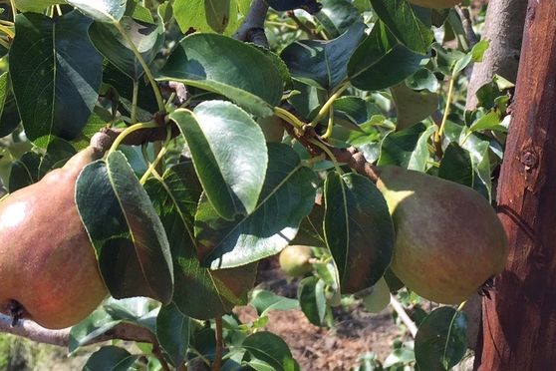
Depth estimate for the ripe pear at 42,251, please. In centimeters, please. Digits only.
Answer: 63.0
